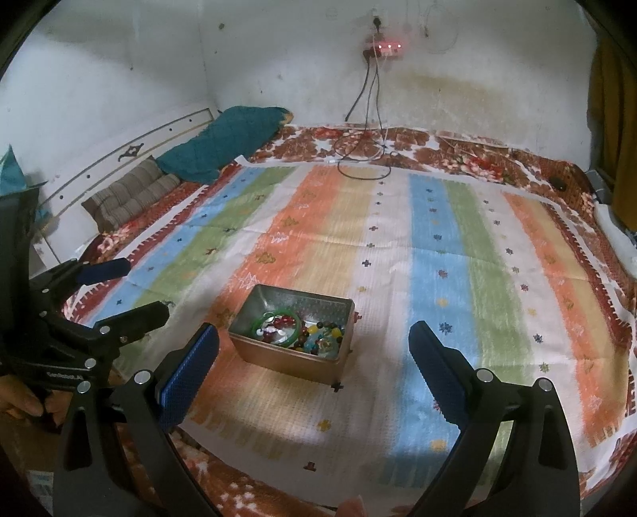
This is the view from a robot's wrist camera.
Question: How far is the surface at (394, 342) to the surface at (282, 460)? Use mm. No need to be exact.
Answer: It comes to 213 millimeters.

Question: Is the surface at (449, 403) nearer to the point the photo was taken from than the surface at (394, 342)?
Answer: yes

Question: Is the surface at (276, 312) less than 800 millimeters out from the lens?
Answer: yes

